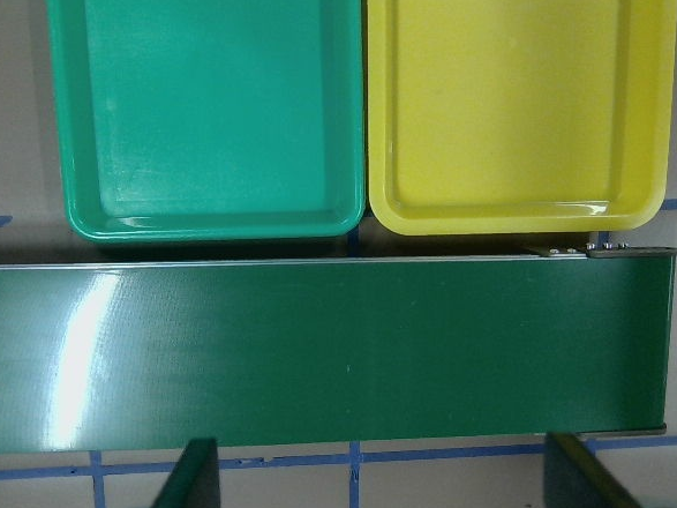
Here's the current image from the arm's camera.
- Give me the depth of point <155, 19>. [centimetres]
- 44.9 cm
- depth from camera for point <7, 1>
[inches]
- 17.4 in
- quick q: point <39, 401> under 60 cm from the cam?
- yes
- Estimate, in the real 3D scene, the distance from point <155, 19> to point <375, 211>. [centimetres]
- 24.5 cm
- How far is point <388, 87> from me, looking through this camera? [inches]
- 17.7 in
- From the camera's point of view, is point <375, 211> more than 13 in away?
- yes
